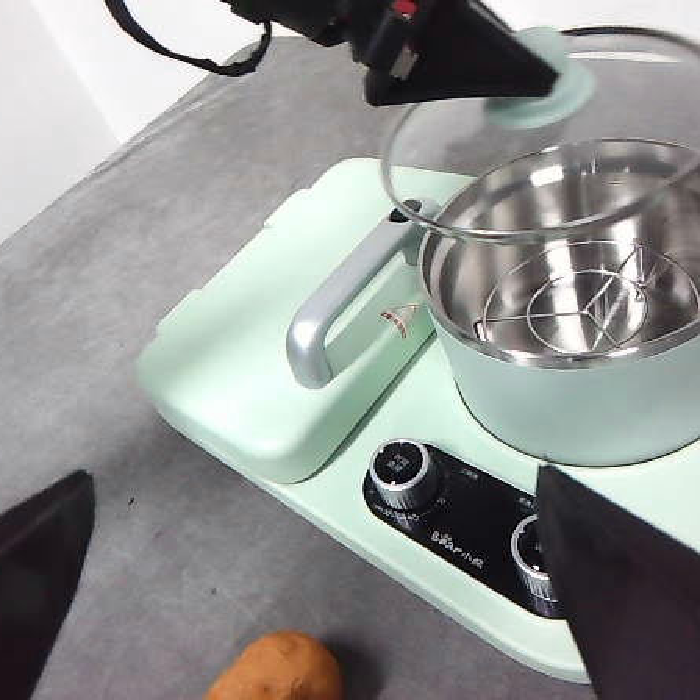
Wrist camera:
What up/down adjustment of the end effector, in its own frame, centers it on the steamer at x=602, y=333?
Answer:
down by 6.6 cm
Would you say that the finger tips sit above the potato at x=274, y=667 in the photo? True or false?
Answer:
true
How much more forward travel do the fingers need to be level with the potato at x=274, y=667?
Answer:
16.1 cm
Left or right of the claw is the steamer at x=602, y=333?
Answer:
right
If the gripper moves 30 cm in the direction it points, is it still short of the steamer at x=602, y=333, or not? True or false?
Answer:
false
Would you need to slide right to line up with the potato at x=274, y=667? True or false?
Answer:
false
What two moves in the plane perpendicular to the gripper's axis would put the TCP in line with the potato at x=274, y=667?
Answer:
left by 2.0 cm, down by 21.4 cm
